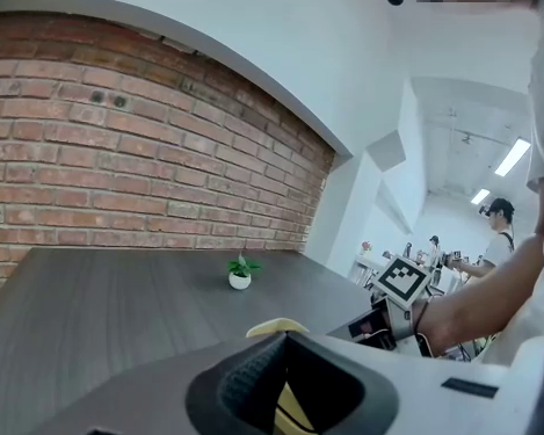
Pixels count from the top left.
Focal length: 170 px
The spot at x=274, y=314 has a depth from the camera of thirty-nine centimetres.
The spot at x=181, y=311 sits thirty-two centimetres from the camera.
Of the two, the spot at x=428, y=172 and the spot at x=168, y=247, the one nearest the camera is the spot at x=168, y=247.
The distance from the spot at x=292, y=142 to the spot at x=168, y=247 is seventy-three centimetres.
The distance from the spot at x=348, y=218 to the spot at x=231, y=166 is seventy-four centimetres.
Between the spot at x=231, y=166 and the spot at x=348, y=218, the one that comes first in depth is the spot at x=231, y=166.
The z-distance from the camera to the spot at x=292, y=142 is eighty-five centimetres.
